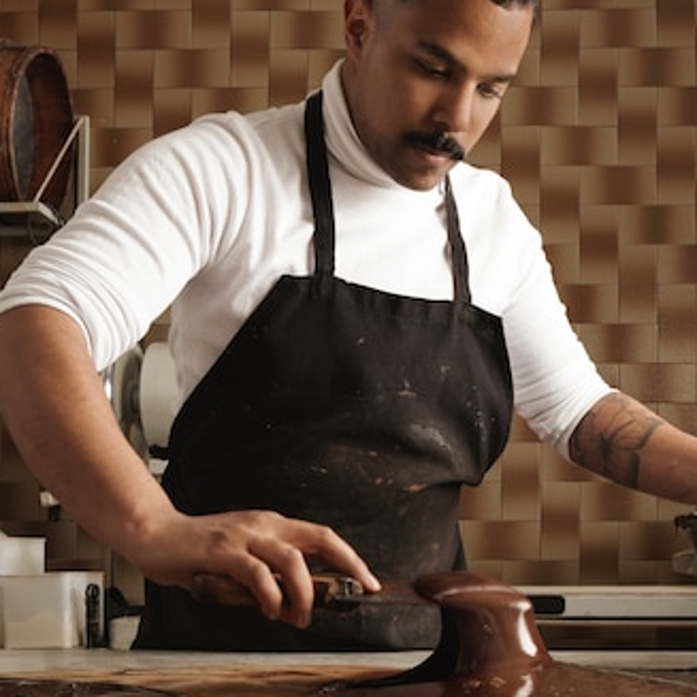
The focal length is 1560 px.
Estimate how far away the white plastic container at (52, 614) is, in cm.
250.4
